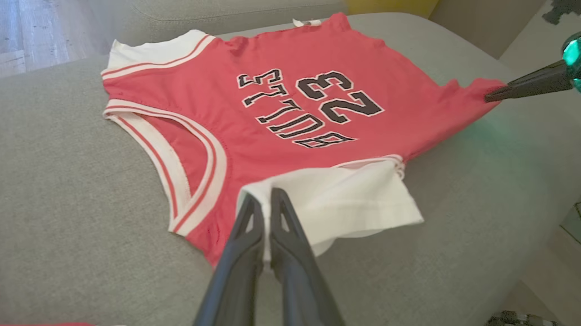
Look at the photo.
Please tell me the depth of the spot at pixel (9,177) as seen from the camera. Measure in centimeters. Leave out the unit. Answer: 20.5
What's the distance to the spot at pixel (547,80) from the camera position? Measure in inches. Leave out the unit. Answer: 12.1
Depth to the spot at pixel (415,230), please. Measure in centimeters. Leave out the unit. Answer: 27.2
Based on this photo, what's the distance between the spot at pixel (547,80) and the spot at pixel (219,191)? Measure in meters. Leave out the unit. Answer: 0.361
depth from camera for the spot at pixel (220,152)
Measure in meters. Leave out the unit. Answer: 0.257
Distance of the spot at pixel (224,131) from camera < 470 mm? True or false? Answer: true
